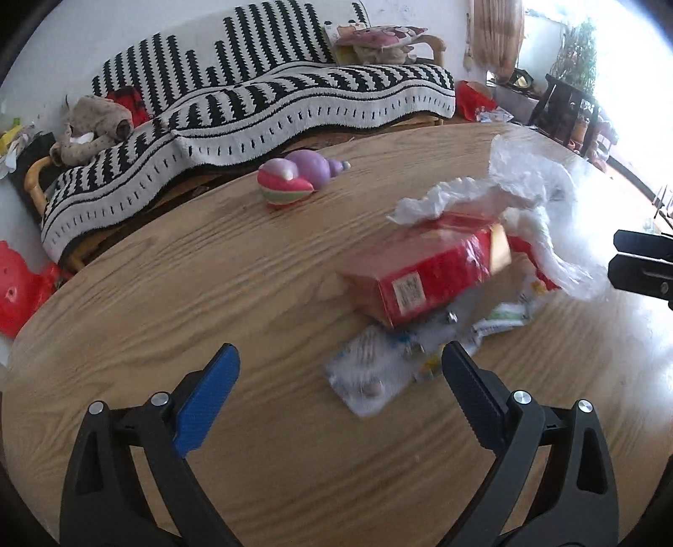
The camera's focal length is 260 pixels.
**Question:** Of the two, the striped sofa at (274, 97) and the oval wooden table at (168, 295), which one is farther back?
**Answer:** The striped sofa

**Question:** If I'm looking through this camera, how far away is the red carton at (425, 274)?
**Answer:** 4.2 in

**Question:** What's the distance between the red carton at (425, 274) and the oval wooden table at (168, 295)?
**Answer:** 7.2 in

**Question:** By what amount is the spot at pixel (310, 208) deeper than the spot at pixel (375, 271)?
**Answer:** 4.3 in

